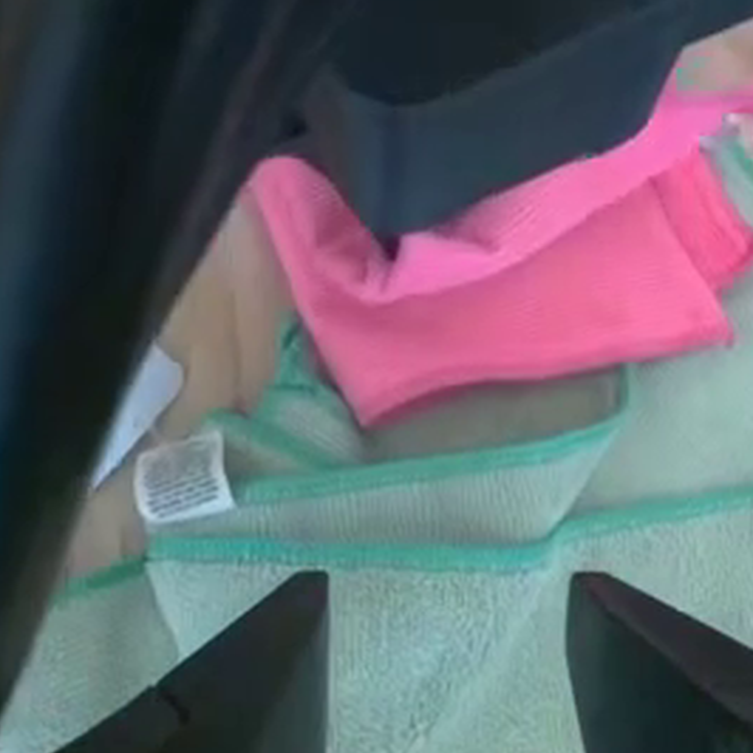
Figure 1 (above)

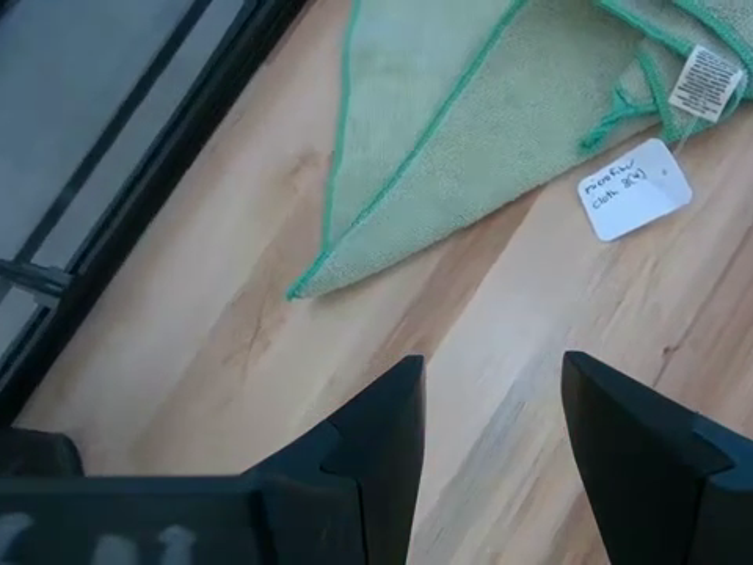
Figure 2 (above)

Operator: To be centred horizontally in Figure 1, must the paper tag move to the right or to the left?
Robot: right
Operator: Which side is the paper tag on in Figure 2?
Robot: right
